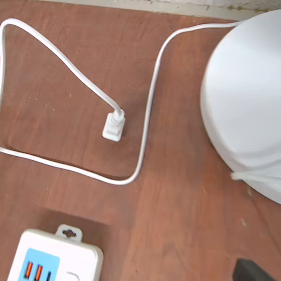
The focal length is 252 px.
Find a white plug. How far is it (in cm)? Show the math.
Location: (114, 125)
Endpoints: (110, 139), (118, 109)
Apparent size = sqrt((118 - 110)^2 + (139 - 109)^2) = 31 px
Real size ≈ 3.2 cm
Depth = focal length * real size / apparent size = 252 * 3.2 / 31 = 26.0 cm
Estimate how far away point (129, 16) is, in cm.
35.7
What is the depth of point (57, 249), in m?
0.230
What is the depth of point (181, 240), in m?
0.241
